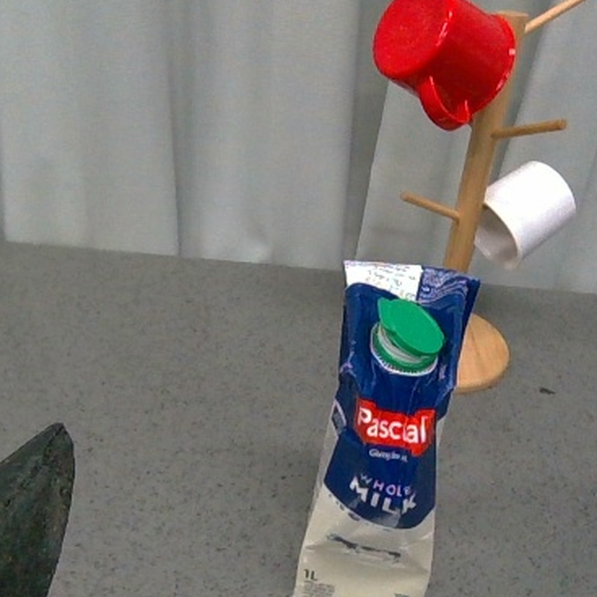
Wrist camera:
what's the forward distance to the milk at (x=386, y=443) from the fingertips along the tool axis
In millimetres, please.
141
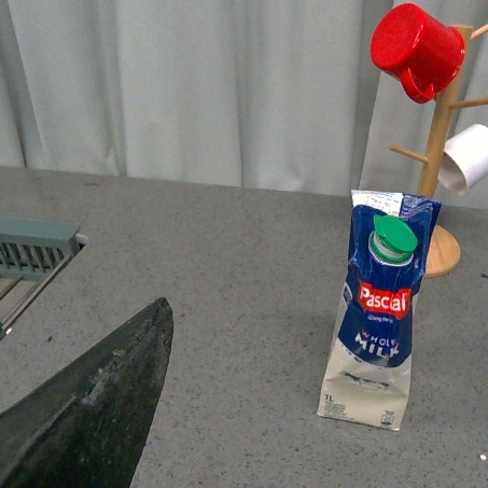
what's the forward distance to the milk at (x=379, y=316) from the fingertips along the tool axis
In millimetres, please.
139
